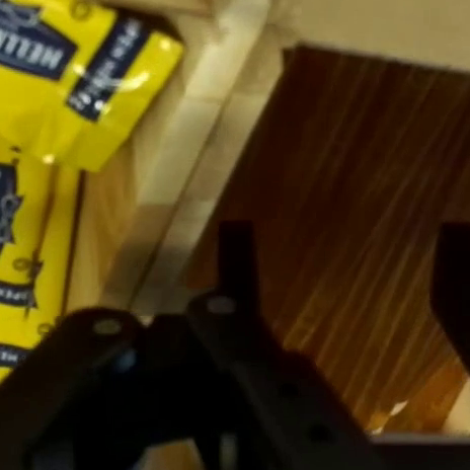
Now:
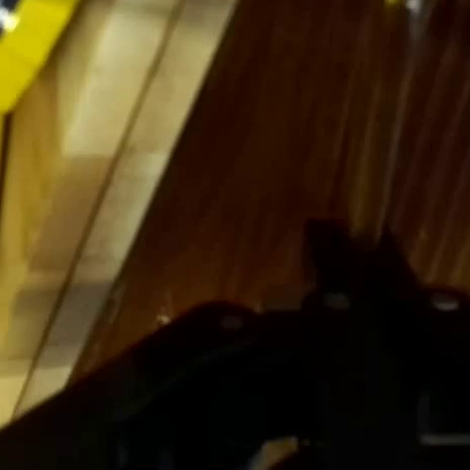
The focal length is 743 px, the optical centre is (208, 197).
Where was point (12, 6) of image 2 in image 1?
[107, 98]
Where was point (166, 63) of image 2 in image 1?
[218, 137]
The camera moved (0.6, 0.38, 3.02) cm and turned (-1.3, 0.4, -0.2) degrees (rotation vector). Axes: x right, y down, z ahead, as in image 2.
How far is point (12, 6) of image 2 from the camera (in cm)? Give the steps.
Same point in image 1: (107, 98)
Lens distortion: small
With the camera's turn undone = (107, 98) rotated by (1.3, -0.4, 0.2) degrees = (102, 80)
Disparity in x = 102 - 12 = 90 px
Pixels from centre = 102 - 208 = -106 px
Depth = (focal length · move right - pixels from centre · move ahead) / disparity = (743 · 0.6 - (-106) · 3.02) / 90 = (445.8 - (-320.12)) / 90 = 765.92 / 90 = 8.5 cm
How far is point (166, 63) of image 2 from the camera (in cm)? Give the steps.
Same point in image 1: (218, 137)
Lens distortion: small
With the camera's turn undone = (218, 137) rotated by (1.3, -0.4, 0.2) degrees = (213, 120)
Disparity in y = 120 - 63 = 57 px
Pixels from centre = 120 - 197 = -77 px
Depth = (focal length · move down - pixels from centre · move ahead) / disparity = (743 · 0.38 - (-77) · 3.02) / 57 = (282.34 - (-232.54)) / 57 = 514.88 / 57 = 9.0 cm
